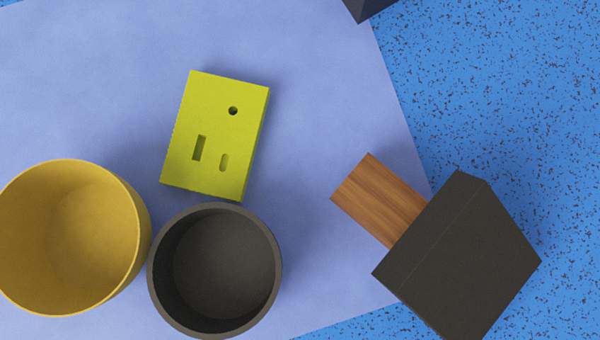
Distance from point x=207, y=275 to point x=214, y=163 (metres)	0.096 meters
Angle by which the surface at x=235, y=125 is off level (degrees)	0°
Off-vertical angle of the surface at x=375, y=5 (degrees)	0°
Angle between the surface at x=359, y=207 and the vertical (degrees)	90°
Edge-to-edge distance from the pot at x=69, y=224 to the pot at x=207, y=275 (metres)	0.005 meters
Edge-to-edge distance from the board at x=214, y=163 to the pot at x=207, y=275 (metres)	0.005 meters
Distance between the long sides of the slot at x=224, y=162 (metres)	0.007 meters
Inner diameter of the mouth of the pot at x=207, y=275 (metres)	0.092 meters
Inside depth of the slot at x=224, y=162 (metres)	0.005 meters
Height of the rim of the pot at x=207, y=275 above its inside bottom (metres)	0.050 meters
